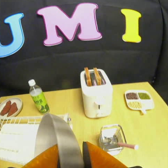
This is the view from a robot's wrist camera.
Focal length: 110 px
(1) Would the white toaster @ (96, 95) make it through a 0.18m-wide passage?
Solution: Yes
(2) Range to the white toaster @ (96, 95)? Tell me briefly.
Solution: About 0.398m from the camera.
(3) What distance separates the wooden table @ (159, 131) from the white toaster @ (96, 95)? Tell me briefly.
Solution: Around 0.328m.
